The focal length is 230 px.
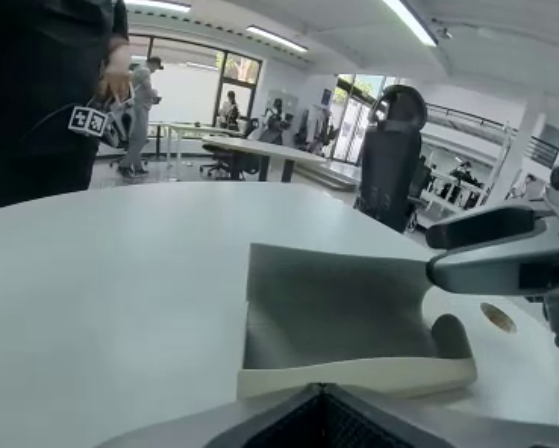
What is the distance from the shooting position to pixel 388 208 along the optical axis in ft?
2.583

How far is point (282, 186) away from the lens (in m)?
0.553

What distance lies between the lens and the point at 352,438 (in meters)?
0.060

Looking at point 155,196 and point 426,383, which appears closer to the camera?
point 426,383

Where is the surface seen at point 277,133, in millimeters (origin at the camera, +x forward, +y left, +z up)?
(3176, 40, 1244)

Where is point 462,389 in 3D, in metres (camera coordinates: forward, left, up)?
(0.103, -0.131, -0.116)

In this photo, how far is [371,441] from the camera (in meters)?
0.054

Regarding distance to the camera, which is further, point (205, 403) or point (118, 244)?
point (118, 244)

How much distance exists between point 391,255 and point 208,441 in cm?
31.7

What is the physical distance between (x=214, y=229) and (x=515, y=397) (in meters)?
0.362

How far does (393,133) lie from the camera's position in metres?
0.740

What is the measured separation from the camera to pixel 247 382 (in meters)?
0.092

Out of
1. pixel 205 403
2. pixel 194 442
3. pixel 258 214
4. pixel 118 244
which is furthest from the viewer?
pixel 258 214

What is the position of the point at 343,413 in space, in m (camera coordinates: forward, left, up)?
(0.068, -0.023, -0.075)

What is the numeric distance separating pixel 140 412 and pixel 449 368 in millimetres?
182

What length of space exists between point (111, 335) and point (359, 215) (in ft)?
1.421

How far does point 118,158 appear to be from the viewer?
164.78 inches

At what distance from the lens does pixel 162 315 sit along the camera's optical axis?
148 millimetres

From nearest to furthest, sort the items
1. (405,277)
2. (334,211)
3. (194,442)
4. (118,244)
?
(194,442) < (405,277) < (118,244) < (334,211)

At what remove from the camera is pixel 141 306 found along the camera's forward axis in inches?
6.01

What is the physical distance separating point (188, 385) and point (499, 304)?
378 millimetres

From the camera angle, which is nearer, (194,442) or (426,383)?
(194,442)

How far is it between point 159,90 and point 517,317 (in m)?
6.071
